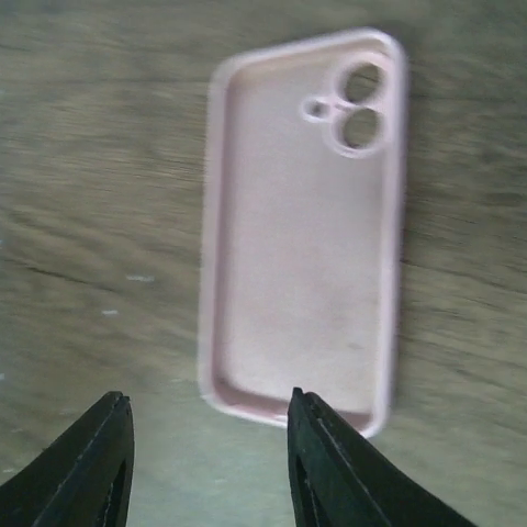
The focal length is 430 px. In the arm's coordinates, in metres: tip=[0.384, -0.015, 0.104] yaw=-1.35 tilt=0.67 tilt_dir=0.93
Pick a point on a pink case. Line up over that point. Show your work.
Pink case: pixel (305, 203)
Spot straight below the gripper: (311, 359)
Error right in the picture ≈ -0.001 m
Error up in the picture ≈ 0.064 m
Picture right, in the arm's axes = (cos(yaw), sin(yaw)) = (cos(-1.35), sin(-1.35)) = (0.219, -0.976)
Picture up, in the arm's axes = (-sin(yaw), cos(yaw)) = (0.976, 0.219)
Move = error right · picture right + error up · picture up = -0.001 · (0.219, -0.976) + 0.064 · (0.976, 0.219) = (0.062, 0.015) m
New position = tip + move = (0.384, -0.015) + (0.062, 0.015) = (0.446, 0.000) m
Length of the move = √(0.062² + 0.015²) = 0.064 m
Lined up before the move (within 0.02 m)? 0.064 ≥ 0.02, so no
